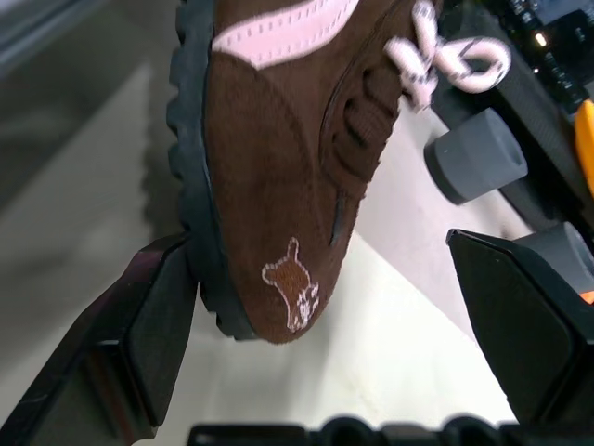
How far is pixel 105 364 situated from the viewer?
0.195 ft

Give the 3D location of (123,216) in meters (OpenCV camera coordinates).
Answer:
(-0.055, -0.002, 0.116)

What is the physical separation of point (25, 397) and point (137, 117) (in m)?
0.104

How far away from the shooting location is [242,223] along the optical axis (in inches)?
3.49

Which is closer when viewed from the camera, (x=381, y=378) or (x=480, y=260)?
(x=480, y=260)

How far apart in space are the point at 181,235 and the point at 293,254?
0.098 ft

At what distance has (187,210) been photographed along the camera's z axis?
0.281 feet

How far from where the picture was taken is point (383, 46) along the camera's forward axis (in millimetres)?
122

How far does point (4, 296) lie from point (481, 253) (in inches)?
4.63

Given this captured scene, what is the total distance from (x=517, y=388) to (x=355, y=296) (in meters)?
0.108

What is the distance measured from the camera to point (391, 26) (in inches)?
4.84

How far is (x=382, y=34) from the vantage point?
12.1 centimetres

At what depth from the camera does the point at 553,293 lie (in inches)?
2.64

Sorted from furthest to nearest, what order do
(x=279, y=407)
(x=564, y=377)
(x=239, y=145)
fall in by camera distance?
(x=279, y=407) → (x=239, y=145) → (x=564, y=377)

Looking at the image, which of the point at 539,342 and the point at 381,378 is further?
the point at 381,378

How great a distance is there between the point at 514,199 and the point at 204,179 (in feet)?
1.334

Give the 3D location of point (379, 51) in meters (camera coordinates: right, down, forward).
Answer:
(0.027, -0.057, 0.121)

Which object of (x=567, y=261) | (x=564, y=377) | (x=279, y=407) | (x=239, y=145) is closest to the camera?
(x=564, y=377)

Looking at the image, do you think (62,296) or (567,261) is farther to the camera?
(567,261)

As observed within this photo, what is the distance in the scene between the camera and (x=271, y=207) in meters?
0.093

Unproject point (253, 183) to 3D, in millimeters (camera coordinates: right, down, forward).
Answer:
(-11, -10, 89)

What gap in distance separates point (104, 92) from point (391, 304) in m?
0.164

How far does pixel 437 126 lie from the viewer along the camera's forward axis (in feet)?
1.187
